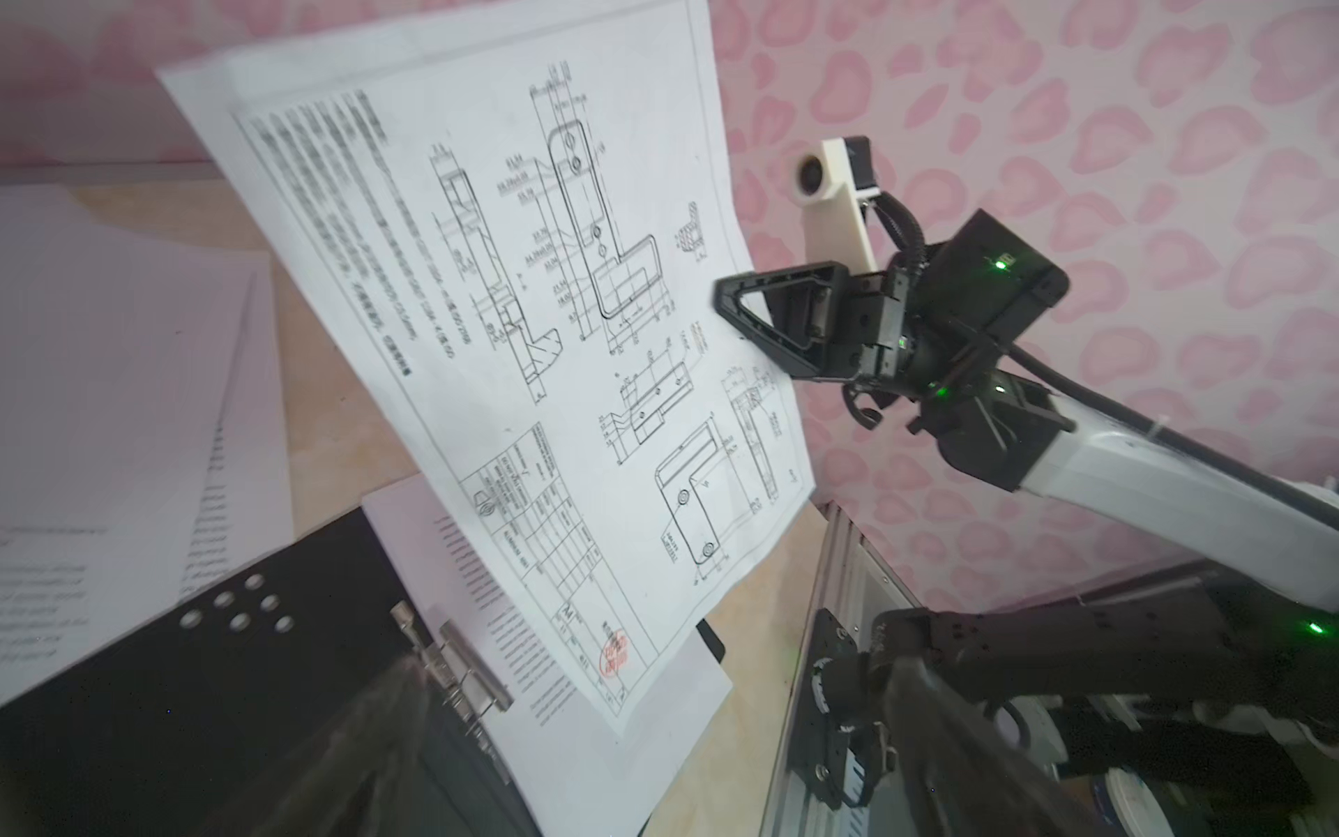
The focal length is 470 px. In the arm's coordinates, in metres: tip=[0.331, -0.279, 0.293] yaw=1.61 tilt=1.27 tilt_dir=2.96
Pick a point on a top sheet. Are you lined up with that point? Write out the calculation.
Top sheet: pixel (476, 167)
Where the gripper would land if lowered straight down: (354, 806)
Gap right in the picture ≈ -0.071 m (as if seen from straight overhead; perspective puts the point's pixel right of the landing spot)
Gap up in the picture ≈ 0.152 m
Picture right, in the arm's axes = (cos(yaw), sin(yaw)) = (cos(1.61), sin(1.61)) = (-0.039, 0.999)
Picture up, in the arm's axes = (-sin(yaw), cos(yaw)) = (-0.999, -0.039)
Move = gap right × picture right + gap up × picture up = -0.071 × (-0.039, 0.999) + 0.152 × (-0.999, -0.039) = (-0.149, -0.077) m
New position = tip + move = (0.331, -0.279) + (-0.149, -0.077) = (0.182, -0.356) m
Length of the move = √((-0.149)² + (-0.077)²) = 0.168 m
Lined up (within 0.02 m)? 0.168 ≥ 0.02, so no
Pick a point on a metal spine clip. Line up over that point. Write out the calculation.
Metal spine clip: pixel (443, 667)
Where the gripper would land if lowered straight down: (354, 806)
Gap right in the picture ≈ 0.028 m
Gap up in the picture ≈ 0.072 m
Picture right, in the arm's axes = (cos(yaw), sin(yaw)) = (cos(1.61), sin(1.61)) = (-0.039, 0.999)
Picture up, in the arm's axes = (-sin(yaw), cos(yaw)) = (-0.999, -0.039)
Move = gap right × picture right + gap up × picture up = 0.028 × (-0.039, 0.999) + 0.072 × (-0.999, -0.039) = (-0.073, 0.025) m
New position = tip + move = (0.331, -0.279) + (-0.073, 0.025) = (0.258, -0.254) m
Length of the move = √((-0.073)² + 0.025²) = 0.077 m
Lined up to begin with (within 0.02 m)? 0.077 ≥ 0.02, so no
